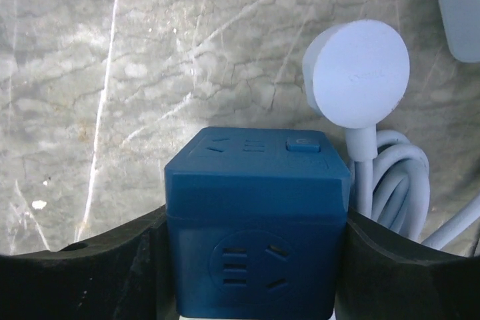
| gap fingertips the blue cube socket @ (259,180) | 63 millimetres. |
